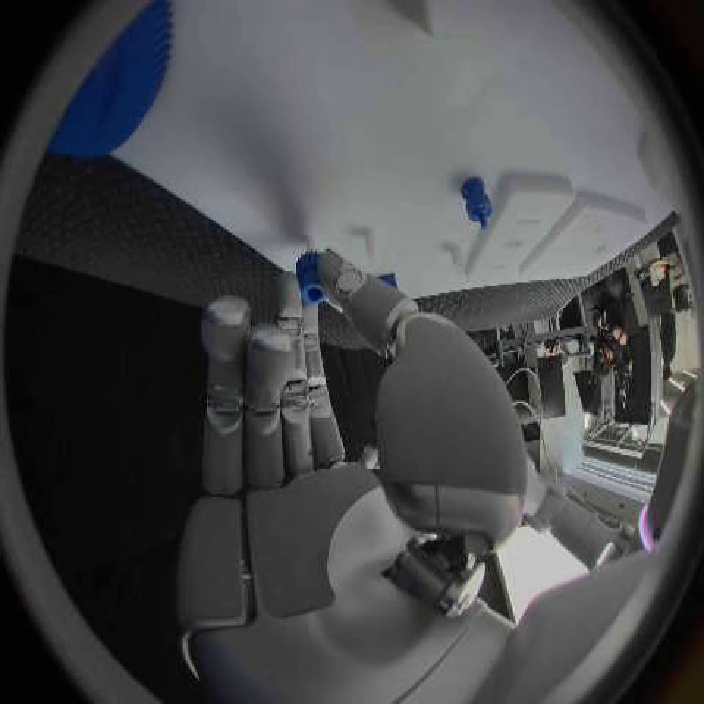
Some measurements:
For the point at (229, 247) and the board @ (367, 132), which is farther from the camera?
The point at (229, 247)
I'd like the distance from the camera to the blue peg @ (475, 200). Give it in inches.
3.1 inches
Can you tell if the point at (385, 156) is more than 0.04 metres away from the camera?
Yep
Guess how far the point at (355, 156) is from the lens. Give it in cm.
7.1 centimetres
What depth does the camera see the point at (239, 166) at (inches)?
2.6 inches
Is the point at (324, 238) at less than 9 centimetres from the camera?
Nope
